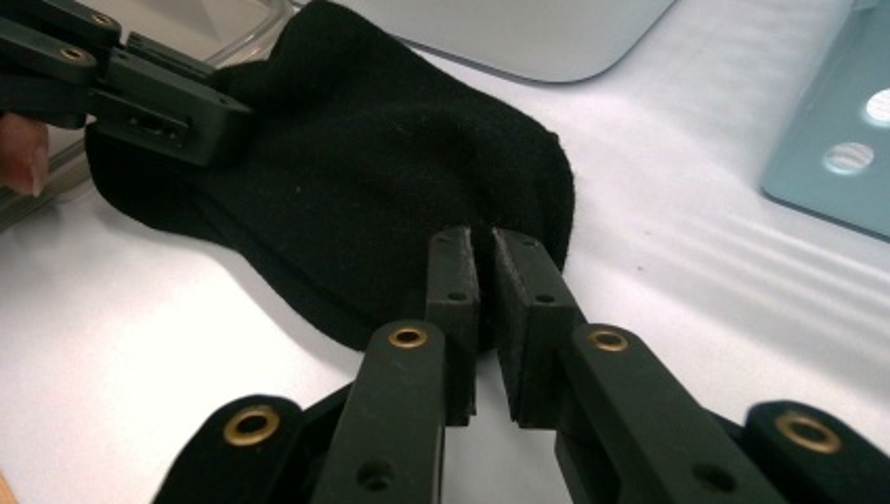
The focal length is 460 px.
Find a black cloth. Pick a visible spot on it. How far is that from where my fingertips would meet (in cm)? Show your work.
Where the fingertips would meet: pixel (480, 278), depth ≈ 11.2 cm
Black cloth: pixel (391, 156), depth ≈ 12.1 cm
Ahead = object depth − fingertip depth = 12.1 − 11.2 = 0.9 cm
Right of the fingertips ≈ -2.3 cm
Down from the fingertips ≈ -3.2 cm
Straight-line distance = √(ahead² + right² + down²) = √(0.9² + (-2.3)² + (-3.2)²) = 4.0 cm
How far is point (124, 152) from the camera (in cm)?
14.6
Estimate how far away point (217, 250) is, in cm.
14.7
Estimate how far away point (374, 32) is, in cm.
13.3
